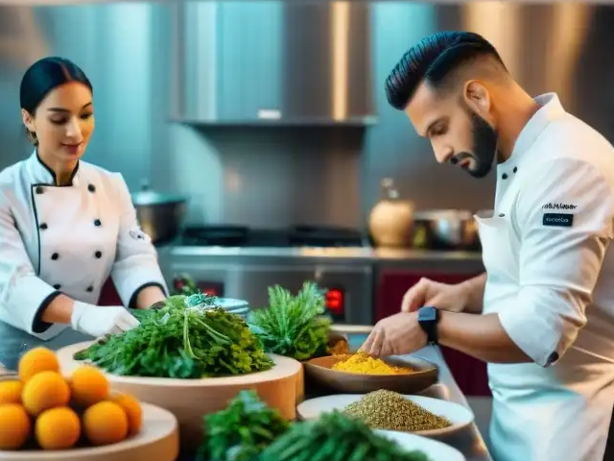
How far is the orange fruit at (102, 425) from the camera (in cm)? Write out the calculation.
Endpoints: (82, 423), (128, 423)
True size ~ 7.2 cm
Apparent size = 128 - 82 = 46 px
Focal length ~ 1250 px
Distance from the camera = focal length * true size / apparent size = 1250 * 7.2 / 46 = 195.7 cm
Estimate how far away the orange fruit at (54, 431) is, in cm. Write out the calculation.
Endpoints: (34, 428), (81, 428)
True size ~ 7.1 cm
Apparent size = 81 - 34 = 47 px
Distance from the camera = focal length * true size / apparent size = 1250 * 7.1 / 47 = 188.8 cm
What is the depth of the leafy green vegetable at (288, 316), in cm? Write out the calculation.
Endpoints: (246, 320), (331, 320)
True size ~ 19.4 cm
Apparent size = 331 - 246 = 85 px
Distance from the camera = focal length * true size / apparent size = 1250 * 19.4 / 85 = 285.3 cm
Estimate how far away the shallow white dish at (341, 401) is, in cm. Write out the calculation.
Endpoints: (305, 400), (471, 423)
True size ~ 33.3 cm
Apparent size = sqrt((471 - 305)**2 + (423 - 400)**2) = 168 px
Distance from the camera = focal length * true size / apparent size = 1250 * 33.3 / 168 = 247.8 cm
